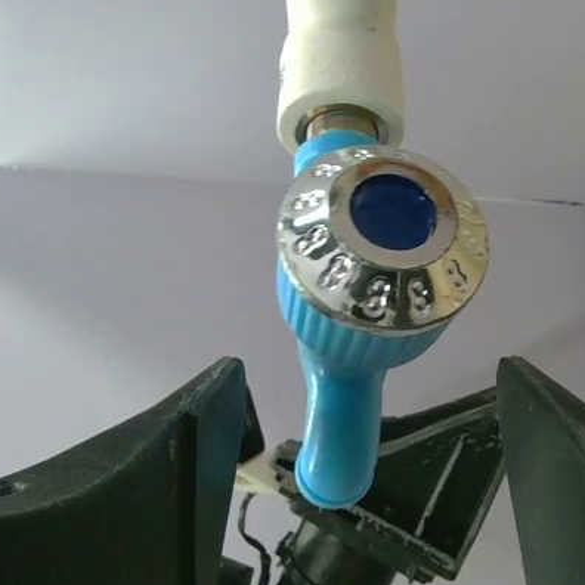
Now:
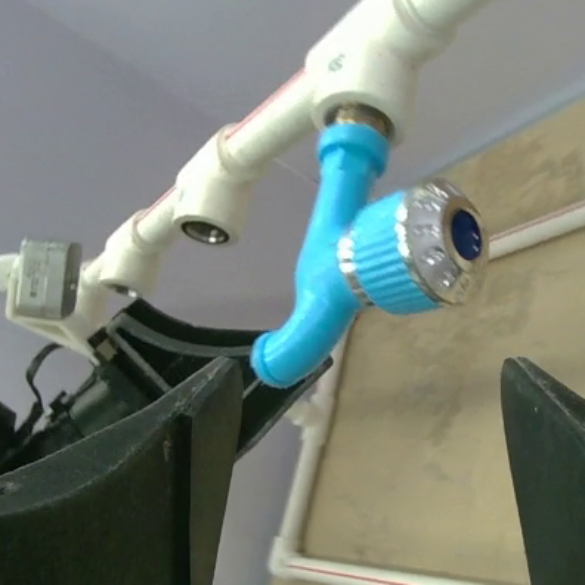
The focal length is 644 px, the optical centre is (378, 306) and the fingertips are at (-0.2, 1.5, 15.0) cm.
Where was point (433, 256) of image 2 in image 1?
[337, 271]
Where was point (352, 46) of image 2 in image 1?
[289, 51]
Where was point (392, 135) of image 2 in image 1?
[382, 124]
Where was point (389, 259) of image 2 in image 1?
[299, 303]
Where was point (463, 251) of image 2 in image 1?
[390, 241]
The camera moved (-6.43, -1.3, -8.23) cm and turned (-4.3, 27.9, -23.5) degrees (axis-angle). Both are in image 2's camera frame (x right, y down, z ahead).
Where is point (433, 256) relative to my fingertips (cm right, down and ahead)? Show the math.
Match in image 1: (337, 271)
Lens distortion: small
With the camera's turn undone = (337, 271) rotated by (4.3, -27.9, 23.5) degrees = (25, 125)
Parallax in x = 25 - 433 = -408 px
Pixels from centre = 25 - 378 = -353 px
Depth = (focal length × move right - pixels from centre × move ahead) / parallax = (644 × (-6.43) - (-353) × (-8.23)) / (-408) = (-4140.92 - 2905.19) / (-408) = -7046.11 / (-408) = 17.3 cm
Right of the camera = (x - centre x) × depth / focal length = (433 - 378) × 17.3 / 644 = 1.5 cm
Down from the camera = (y - centre y) × depth / focal length = (256 - 306) × 17.3 / 644 = -1.3 cm
From the fingertips = (right, down, depth) - fingertips = (1.5, -1.3, 17.3) - (-0.2, 1.5, 15.0) = (1.7, -2.8, 2.3) cm
Is that point where the fingertips would close? no
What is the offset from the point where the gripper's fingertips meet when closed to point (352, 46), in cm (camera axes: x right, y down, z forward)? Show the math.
Match in image 1: (289, 51)
Lens distortion: small
With the camera's turn undone = (289, 51) rotated by (4.3, -27.9, 23.5) degrees = (73, -145)
Parallax in x = 73 - 352 = -279 px
Pixels from centre = 73 - 378 = -305 px
Depth = (focal length × move right - pixels from centre × move ahead) / parallax = (644 × (-6.43) - (-305) × (-8.23)) / (-279) = (-4140.92 - 2510.15) / (-279) = -6651.07 / (-279) = 23.8 cm
Right of the camera = (x - centre x) × depth / focal length = (352 - 378) × 23.8 / 644 = -1.0 cm
Down from the camera = (y - centre y) × depth / focal length = (46 - 306) × 23.8 / 644 = -9.6 cm
From the fingertips = (right, down, depth) - fingertips = (-1.0, -9.6, 23.8) - (-0.2, 1.5, 15.0) = (-0.8, -11.1, 8.8) cm
Is that point where the fingertips would close? no
